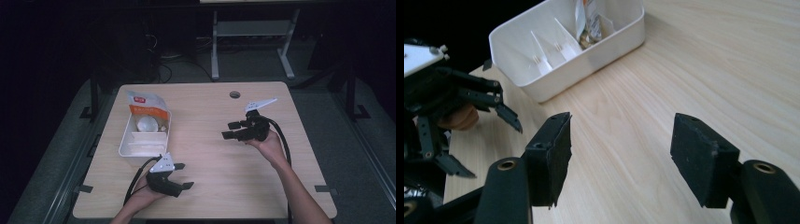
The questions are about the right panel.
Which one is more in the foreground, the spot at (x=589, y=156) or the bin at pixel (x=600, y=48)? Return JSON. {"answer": "spot at (x=589, y=156)"}
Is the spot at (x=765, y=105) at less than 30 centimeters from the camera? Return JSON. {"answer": true}
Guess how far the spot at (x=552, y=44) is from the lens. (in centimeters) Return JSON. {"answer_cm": 40.3}
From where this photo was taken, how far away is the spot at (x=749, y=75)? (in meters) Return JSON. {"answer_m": 0.237}
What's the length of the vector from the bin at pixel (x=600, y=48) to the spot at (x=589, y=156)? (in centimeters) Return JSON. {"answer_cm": 15.8}
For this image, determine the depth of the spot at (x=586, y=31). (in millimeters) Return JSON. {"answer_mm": 310}
